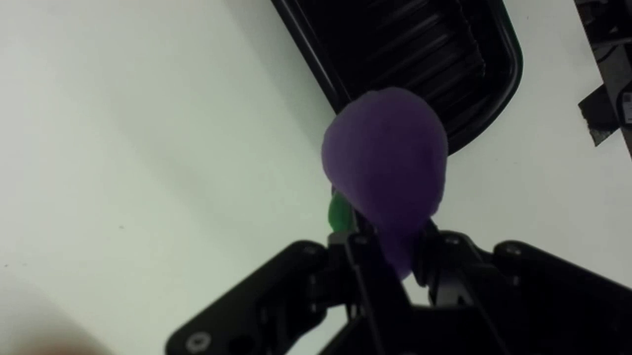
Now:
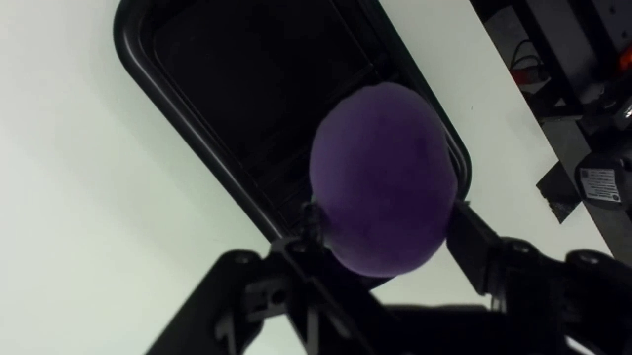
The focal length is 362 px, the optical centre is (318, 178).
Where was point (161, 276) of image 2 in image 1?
[234, 134]
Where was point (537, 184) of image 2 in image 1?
[579, 104]
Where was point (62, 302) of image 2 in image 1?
[151, 143]
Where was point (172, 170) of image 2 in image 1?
[252, 37]
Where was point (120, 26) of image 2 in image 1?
out of view
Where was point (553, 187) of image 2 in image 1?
[594, 109]
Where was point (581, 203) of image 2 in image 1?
[619, 129]
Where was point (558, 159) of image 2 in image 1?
[603, 82]
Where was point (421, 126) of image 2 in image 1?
moved
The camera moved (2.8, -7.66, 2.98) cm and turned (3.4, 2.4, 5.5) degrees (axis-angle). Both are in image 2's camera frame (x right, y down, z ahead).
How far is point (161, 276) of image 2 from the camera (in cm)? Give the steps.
Same point in image 1: (234, 134)
Lens distortion: small
Without the rotation = (234, 134) rotated by (-3.4, -2.4, -5.5) degrees = (215, 164)
Disparity in y = 164 - 276 = -112 px
Pixels from centre = 164 - 178 = -14 px
Depth = (focal length * move down - pixels from centre * move ahead) / disparity = (362 * (-7.66) - (-14) * 2.98) / (-112) = (-2772.92 - (-41.72)) / (-112) = -2731.2 / (-112) = 24.4 cm
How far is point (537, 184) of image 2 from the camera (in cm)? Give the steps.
Same point in image 1: (579, 104)
Lens distortion: small
Without the rotation = (579, 104) rotated by (-3.4, -2.4, -5.5) degrees = (547, 105)
Disparity in y = 105 - 184 = -79 px
Pixels from centre = 105 - 178 = -73 px
Depth = (focal length * move down - pixels from centre * move ahead) / disparity = (362 * (-7.66) - (-73) * 2.98) / (-79) = (-2772.92 - (-217.54)) / (-79) = -2555.38 / (-79) = 32.3 cm
